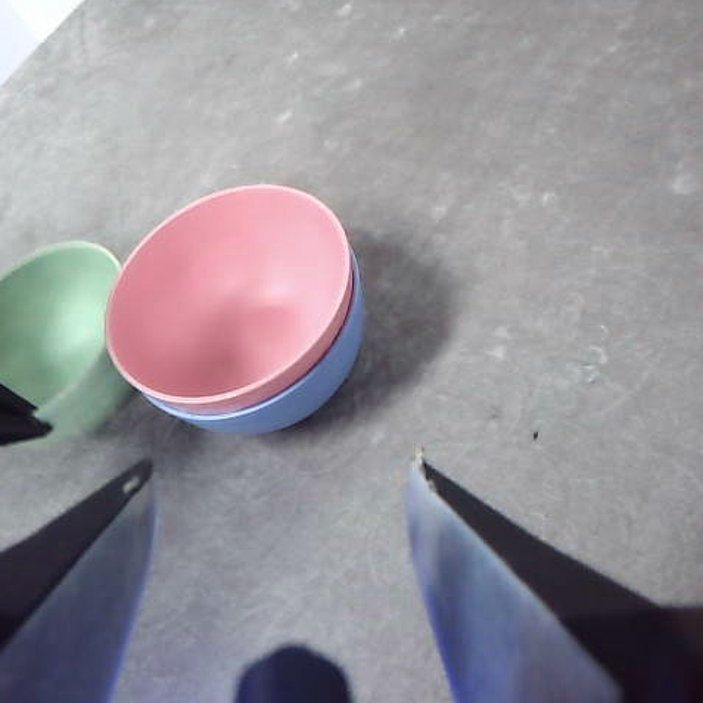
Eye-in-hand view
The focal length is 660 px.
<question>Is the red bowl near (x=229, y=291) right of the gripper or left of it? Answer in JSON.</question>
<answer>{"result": "left"}</answer>
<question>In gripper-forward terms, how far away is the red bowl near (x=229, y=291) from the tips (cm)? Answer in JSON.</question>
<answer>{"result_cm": 32.1}</answer>
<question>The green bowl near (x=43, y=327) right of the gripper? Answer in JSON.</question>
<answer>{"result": false}</answer>
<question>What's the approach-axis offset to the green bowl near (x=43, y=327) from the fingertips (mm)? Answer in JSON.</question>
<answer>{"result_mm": 350}</answer>
